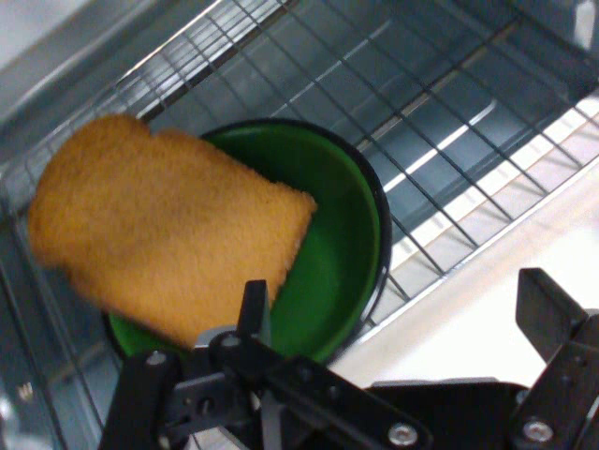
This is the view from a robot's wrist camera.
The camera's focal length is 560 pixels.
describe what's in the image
A slice of brown bread or toast sits in a green bowl with a black rim on a metal wire rack, with black gripper fingers at the bottom of the frame.
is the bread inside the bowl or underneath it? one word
inside
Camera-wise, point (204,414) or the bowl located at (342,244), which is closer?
Looking at point (204,414) and the bowl located at (342,244), what sits nearer the lens is point (204,414).
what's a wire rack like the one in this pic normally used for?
holding food or dishes
